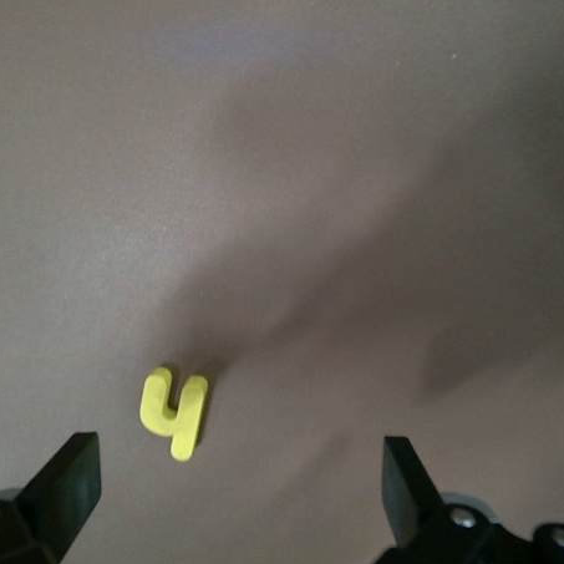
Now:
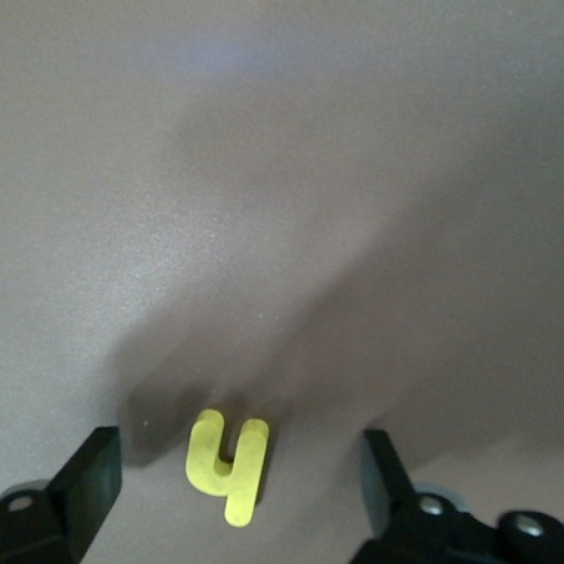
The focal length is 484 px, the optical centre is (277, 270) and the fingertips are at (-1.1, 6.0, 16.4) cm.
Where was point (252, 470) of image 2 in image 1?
[192, 415]
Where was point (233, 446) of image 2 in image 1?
[178, 396]
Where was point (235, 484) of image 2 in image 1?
[179, 427]
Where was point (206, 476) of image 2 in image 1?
[155, 419]
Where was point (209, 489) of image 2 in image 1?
[158, 431]
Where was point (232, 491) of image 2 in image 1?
[176, 432]
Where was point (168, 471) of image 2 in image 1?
[125, 415]
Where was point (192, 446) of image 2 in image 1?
[145, 395]
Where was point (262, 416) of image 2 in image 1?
[202, 372]
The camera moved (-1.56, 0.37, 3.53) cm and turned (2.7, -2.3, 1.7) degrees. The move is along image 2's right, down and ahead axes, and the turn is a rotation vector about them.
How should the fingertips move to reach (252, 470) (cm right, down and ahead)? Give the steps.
Match in image 1: (192, 415)
Lens distortion: small
With the camera's turn undone = (192, 415) rotated by (-2.7, 2.3, -1.7) degrees = (215, 441)
Disparity in x = 215 − 252 = -37 px
Pixels from centre = 215 − 277 = -62 px
Depth = (focal length × move right − pixels from centre × move ahead) / disparity = (484 × (-1.56) − (-62) × 3.53) / (-37) = (-755.04 − (-218.86)) / (-37) = -536.18 / (-37) = 14.5 cm
Right of the camera = (x − centre x) × depth / focal length = (252 − 277) × 14.5 / 484 = -0.7 cm
Down from the camera = (y − centre y) × depth / focal length = (470 − 270) × 14.5 / 484 = 6.0 cm
From the fingertips = (right, down, depth) − fingertips = (-0.7, 6.0, 14.5) − (-1.1, 6.0, 16.4) = (0.4, 0.0, -1.9) cm
Would the fingertips close on that exact spot? yes
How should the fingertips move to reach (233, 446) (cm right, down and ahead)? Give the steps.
Match in image 1: (178, 396)
Lens distortion: small
With the camera's turn undone = (178, 396) rotated by (-2.7, 2.3, -1.7) degrees = (201, 422)
Disparity in x = 201 − 233 = -32 px
Pixels from centre = 201 − 277 = -76 px
Depth = (focal length × move right − pixels from centre × move ahead) / disparity = (484 × (-1.56) − (-76) × 3.53) / (-32) = (-755.04 − (-268.28)) / (-32) = -486.76 / (-32) = 15.2 cm
Right of the camera = (x − centre x) × depth / focal length = (233 − 277) × 15.2 / 484 = -1.4 cm
Down from the camera = (y − centre y) × depth / focal length = (446 − 270) × 15.2 / 484 = 5.5 cm
From the fingertips = (right, down, depth) − fingertips = (-1.4, 5.5, 15.2) − (-1.1, 6.0, 16.4) = (-0.3, -0.5, -1.2) cm
Would the fingertips close on that exact spot? yes
